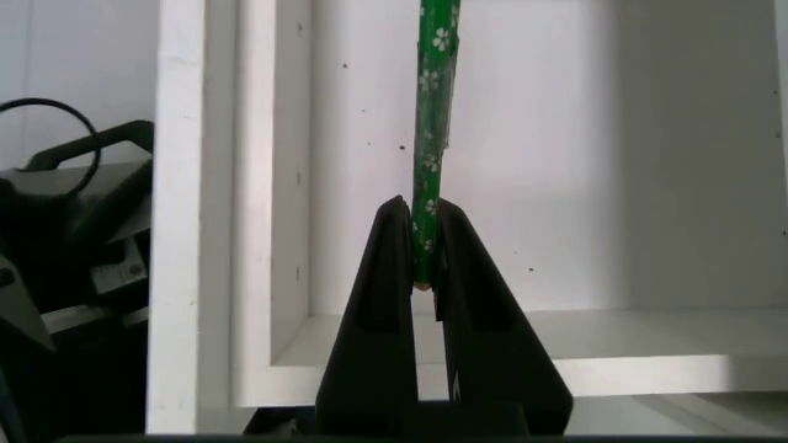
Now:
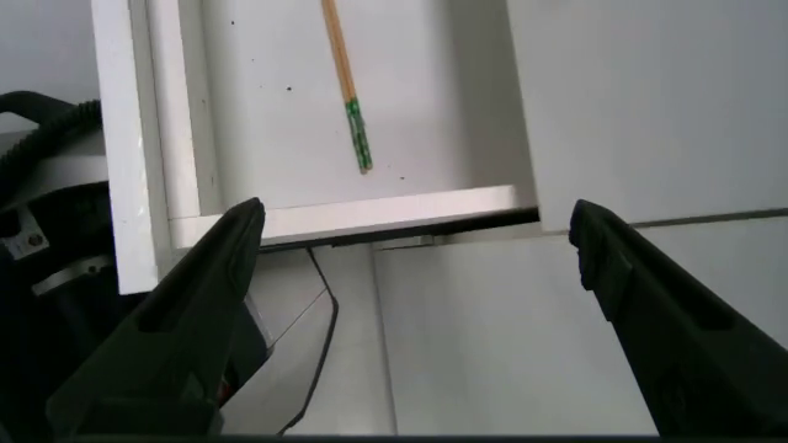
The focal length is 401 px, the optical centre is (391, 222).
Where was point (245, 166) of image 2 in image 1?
[341, 238]
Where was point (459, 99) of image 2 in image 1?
[620, 171]
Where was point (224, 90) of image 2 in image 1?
[327, 146]
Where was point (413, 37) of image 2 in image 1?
[565, 87]
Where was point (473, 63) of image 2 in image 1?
[645, 124]
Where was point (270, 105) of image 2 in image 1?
[377, 166]
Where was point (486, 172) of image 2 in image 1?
[648, 274]
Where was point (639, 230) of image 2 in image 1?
out of view
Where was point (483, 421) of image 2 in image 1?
out of view
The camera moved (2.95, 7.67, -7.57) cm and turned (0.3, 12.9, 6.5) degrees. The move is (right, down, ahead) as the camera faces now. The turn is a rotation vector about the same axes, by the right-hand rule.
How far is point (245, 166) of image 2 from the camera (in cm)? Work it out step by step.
In image 1: (341, 238)
Lens distortion: small
With the camera's turn undone = (341, 238) rotated by (-0.3, -12.9, -6.5) degrees = (248, 252)
Disparity in y = 252 - 166 = 86 px
Pixels from centre = 252 - 222 = 30 px
Depth = (focal length × move down - pixels from centre × move ahead) / disparity = (401 × 7.67 - 30 × (-7.57)) / 86 = (3075.67 - (-227.1)) / 86 = 3302.77 / 86 = 38.4 cm
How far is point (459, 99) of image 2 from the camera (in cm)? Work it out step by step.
In image 1: (620, 171)
Lens distortion: small
With the camera's turn undone = (620, 171) rotated by (-0.3, -12.9, -6.5) degrees = (506, 159)
Disparity in y = 159 - 99 = 60 px
Pixels from centre = 159 - 222 = -63 px
Depth = (focal length × move down - pixels from centre × move ahead) / disparity = (401 × 7.67 - (-63) × (-7.57)) / 60 = (3075.67 - 476.91) / 60 = 2598.76 / 60 = 43.3 cm
